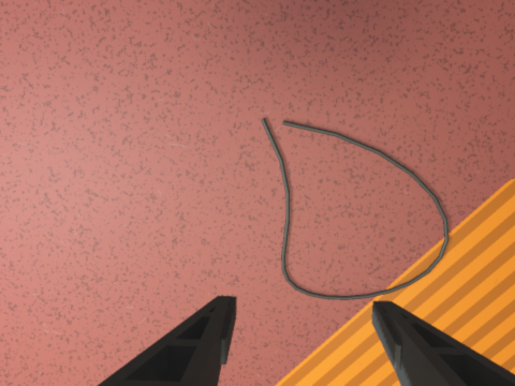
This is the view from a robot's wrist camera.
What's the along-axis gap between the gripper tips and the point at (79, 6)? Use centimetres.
26.0 centimeters.
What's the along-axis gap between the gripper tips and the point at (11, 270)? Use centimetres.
27.4 centimeters.
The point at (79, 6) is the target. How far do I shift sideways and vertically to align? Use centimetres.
Left: 16.8 centimeters; up: 15.0 centimeters.
